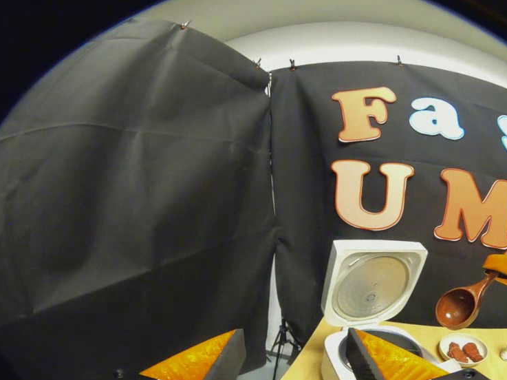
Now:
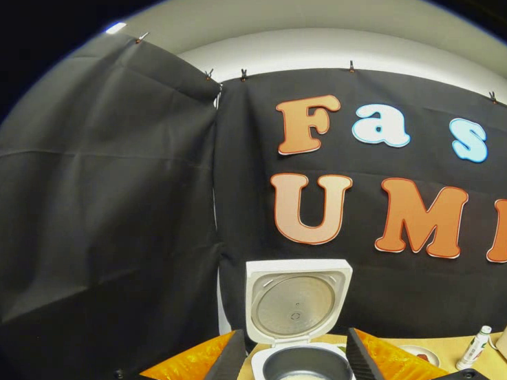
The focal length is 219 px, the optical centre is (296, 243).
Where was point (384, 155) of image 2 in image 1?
[441, 147]
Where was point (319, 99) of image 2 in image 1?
[374, 90]
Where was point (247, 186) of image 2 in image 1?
[305, 172]
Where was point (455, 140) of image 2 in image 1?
[504, 135]
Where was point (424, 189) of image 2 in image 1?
[480, 181]
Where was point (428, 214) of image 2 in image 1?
[483, 205]
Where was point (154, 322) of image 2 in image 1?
[211, 305]
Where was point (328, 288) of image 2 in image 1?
[404, 269]
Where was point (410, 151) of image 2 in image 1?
[464, 143]
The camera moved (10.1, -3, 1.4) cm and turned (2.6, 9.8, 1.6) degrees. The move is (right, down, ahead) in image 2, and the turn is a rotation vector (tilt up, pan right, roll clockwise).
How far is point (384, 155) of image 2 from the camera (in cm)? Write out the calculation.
Match in image 1: (441, 147)
Lens distortion: too large to triangulate
Depth: about 75.3 cm
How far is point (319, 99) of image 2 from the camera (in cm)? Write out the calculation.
Match in image 1: (374, 90)
Lens distortion: too large to triangulate
Depth: about 81.3 cm
